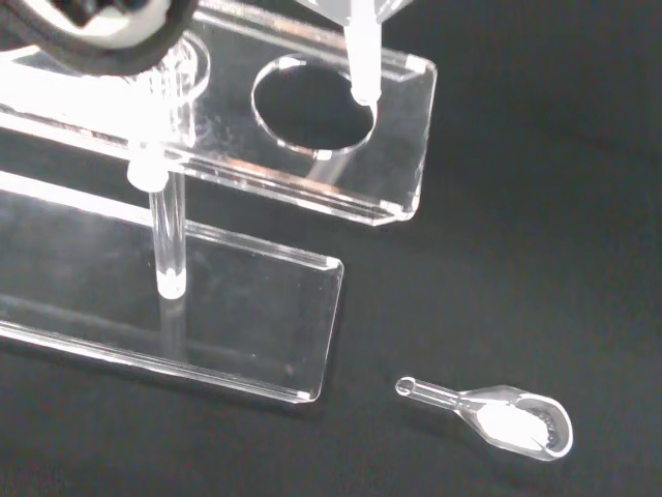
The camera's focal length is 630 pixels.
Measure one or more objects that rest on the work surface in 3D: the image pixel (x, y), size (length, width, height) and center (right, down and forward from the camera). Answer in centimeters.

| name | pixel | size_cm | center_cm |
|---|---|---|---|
| clear glass scoop | [518, 420] | [10.3, 3.0, 2.2] | [9.1, 9.7, 37.0] |

